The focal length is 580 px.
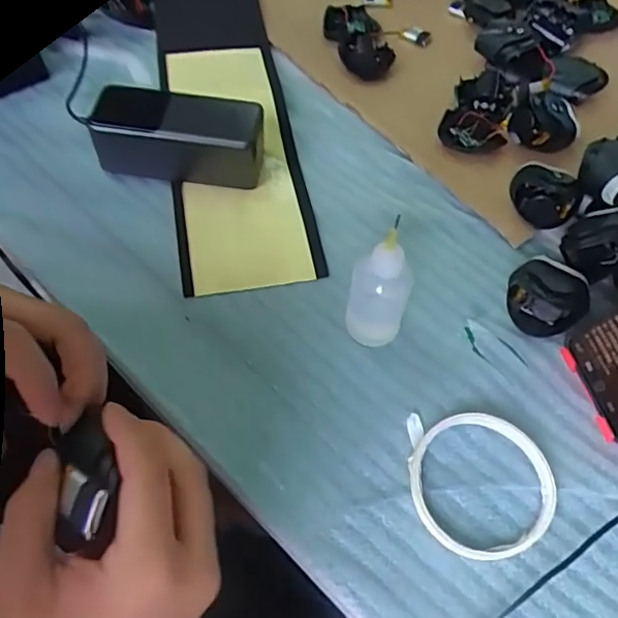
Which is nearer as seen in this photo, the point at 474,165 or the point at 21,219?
the point at 21,219

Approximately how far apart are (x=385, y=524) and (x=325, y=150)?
0.325 metres

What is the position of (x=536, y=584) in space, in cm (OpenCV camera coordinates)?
(12.7, 15.4, 32.4)

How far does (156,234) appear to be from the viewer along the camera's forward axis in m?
0.457

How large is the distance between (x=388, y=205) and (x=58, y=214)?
0.271m

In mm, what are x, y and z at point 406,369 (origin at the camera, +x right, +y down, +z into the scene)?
(67, 42, 401)

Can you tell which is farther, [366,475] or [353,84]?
[353,84]

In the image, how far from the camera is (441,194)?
0.492 metres

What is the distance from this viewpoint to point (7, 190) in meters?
0.471

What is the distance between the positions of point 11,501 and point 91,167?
32.7 centimetres

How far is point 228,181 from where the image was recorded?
482mm

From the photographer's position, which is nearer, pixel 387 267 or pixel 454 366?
pixel 387 267

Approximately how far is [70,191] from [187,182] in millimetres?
98

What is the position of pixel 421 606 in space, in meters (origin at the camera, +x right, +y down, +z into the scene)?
(0.062, 0.165, 0.323)

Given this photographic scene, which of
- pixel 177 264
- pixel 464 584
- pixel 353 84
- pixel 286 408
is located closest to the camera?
pixel 464 584

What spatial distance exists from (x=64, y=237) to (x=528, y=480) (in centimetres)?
38.5

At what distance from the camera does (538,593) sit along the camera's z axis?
12.80 inches

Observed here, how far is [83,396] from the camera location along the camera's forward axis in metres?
0.272

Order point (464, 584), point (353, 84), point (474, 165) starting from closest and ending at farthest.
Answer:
point (464, 584)
point (474, 165)
point (353, 84)

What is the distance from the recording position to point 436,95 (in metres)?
0.571

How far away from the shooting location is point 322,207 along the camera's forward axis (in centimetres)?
49.4

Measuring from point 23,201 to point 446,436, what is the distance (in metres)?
0.377

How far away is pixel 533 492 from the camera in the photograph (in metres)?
0.354
